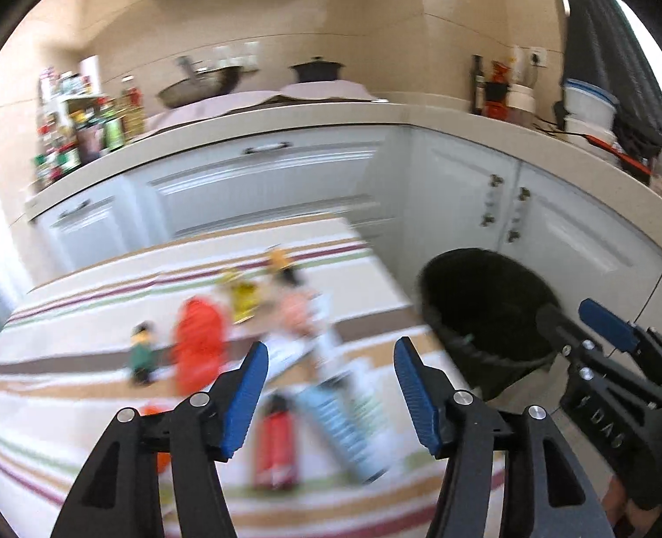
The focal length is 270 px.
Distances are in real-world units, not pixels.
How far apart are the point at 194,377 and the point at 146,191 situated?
2.054 ft

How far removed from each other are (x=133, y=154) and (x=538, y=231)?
2.992 feet

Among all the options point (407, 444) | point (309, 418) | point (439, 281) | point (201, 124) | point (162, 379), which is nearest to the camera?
point (407, 444)

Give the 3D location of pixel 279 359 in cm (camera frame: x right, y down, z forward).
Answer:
(-4.0, 6.9, 19.6)

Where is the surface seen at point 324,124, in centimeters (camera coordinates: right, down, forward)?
(-1.7, -37.3, 62.0)

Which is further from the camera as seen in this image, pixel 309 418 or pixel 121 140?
pixel 121 140

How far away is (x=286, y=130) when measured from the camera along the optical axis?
0.611 metres

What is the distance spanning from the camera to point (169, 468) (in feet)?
0.417

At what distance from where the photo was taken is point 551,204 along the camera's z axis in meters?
0.349

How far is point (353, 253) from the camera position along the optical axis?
34.2 cm

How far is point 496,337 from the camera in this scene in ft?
1.537

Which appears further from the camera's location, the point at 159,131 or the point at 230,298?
the point at 159,131

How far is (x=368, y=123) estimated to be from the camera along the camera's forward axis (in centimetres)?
66.1

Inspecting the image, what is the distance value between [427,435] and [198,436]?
0.218ft

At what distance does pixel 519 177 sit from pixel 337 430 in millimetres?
524

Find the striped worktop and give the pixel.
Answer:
[64, 405]

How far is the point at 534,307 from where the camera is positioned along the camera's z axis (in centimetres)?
39.0

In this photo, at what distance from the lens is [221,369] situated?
193 millimetres
